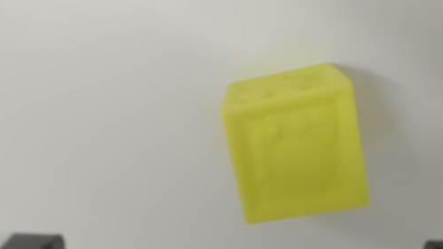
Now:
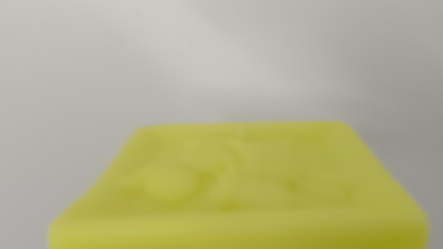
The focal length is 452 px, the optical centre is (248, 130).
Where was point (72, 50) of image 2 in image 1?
[161, 69]
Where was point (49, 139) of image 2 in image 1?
[155, 132]
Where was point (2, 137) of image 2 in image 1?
[124, 136]
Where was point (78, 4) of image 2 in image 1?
[160, 38]
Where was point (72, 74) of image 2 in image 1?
[163, 85]
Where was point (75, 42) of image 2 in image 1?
[162, 63]
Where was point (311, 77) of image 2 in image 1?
[324, 55]
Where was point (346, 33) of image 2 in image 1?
[342, 21]
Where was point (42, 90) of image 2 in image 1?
[145, 100]
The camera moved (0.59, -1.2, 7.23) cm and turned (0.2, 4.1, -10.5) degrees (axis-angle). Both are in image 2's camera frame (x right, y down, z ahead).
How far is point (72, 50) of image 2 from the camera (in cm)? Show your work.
Same point in image 1: (161, 69)
Lens distortion: small
With the camera's turn undone = (161, 69) rotated by (-0.2, -4.1, 10.5) degrees = (140, 52)
Parallax in x = 140 - 72 = 68 px
Pixels from centre = 140 - 248 = -108 px
Depth = (focal length * move right - pixels from centre * move ahead) / parallax = (452 * 0.59 - (-108) * 7.23) / 68 = (266.68 - (-780.84)) / 68 = 1047.52 / 68 = 15.4 cm
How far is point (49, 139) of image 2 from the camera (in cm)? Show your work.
Same point in image 1: (155, 132)
Lens distortion: small
With the camera's turn undone = (155, 132) rotated by (-0.2, -4.1, 10.5) degrees = (122, 113)
Parallax in x = 122 - 49 = 73 px
Pixels from centre = 122 - 248 = -126 px
Depth = (focal length * move right - pixels from centre * move ahead) / parallax = (452 * 0.59 - (-126) * 7.23) / 73 = (266.68 - (-910.98)) / 73 = 1177.66 / 73 = 16.1 cm
